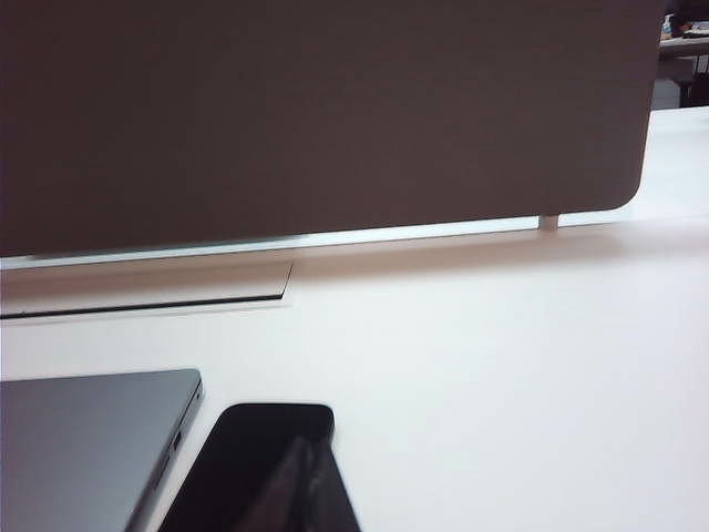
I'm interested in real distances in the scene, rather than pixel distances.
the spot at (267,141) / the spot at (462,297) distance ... 279 millimetres
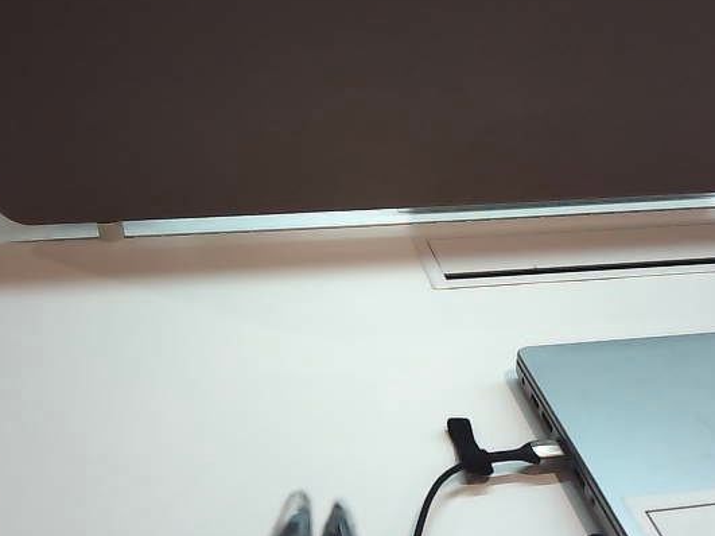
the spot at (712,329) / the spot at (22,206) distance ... 614 millimetres
